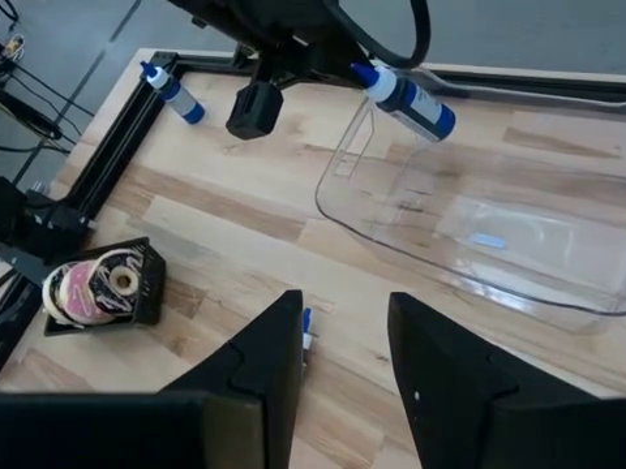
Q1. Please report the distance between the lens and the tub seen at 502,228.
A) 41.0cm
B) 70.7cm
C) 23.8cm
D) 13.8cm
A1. A)

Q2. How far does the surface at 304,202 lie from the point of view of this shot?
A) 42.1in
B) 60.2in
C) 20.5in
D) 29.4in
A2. C)

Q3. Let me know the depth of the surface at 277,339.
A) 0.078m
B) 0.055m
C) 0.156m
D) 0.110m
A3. A)

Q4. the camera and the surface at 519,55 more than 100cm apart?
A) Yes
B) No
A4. A)

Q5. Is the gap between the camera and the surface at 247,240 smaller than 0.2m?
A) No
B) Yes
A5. A)

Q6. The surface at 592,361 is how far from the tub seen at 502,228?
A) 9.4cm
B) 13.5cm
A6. B)

